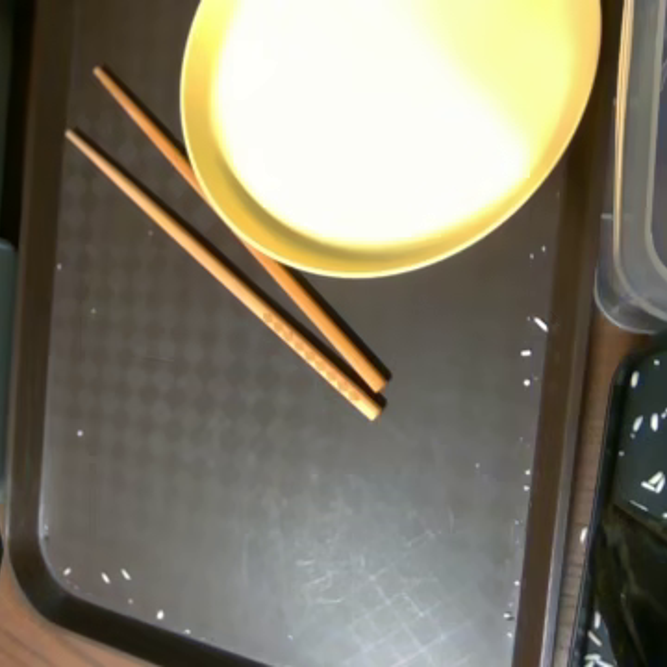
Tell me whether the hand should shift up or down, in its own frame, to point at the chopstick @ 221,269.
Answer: down
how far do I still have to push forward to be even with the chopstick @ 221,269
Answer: 22.4 cm
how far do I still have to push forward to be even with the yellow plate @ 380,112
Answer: 22.2 cm
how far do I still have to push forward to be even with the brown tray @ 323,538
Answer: 15.2 cm
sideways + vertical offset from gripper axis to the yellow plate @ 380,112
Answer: 4.2 cm right; 4.8 cm up
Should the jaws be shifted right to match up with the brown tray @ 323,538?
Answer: yes
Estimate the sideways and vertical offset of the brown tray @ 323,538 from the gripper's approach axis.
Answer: 1.7 cm right; 14.1 cm down
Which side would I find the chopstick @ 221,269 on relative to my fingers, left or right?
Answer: left
